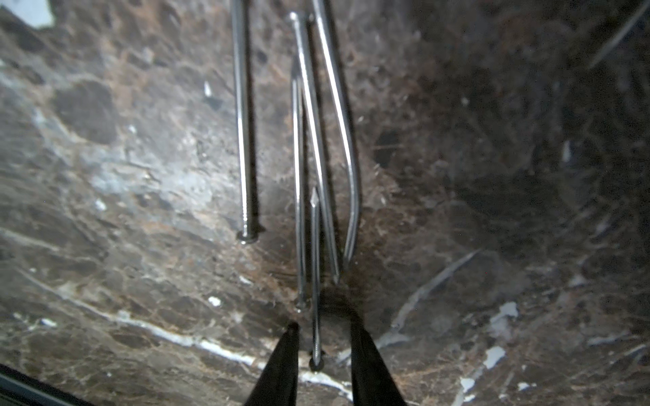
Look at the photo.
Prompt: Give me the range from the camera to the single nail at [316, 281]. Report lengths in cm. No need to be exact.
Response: Approximately 8 centimeters

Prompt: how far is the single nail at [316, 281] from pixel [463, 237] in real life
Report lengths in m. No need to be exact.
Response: Approximately 0.05 meters

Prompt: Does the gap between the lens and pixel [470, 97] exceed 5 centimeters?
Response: Yes

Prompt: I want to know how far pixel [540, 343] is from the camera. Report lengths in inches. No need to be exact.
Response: Approximately 4 inches

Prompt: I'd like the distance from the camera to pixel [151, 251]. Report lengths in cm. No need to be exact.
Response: Approximately 8 centimeters

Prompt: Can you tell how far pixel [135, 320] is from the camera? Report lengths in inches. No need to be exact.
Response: Approximately 4 inches

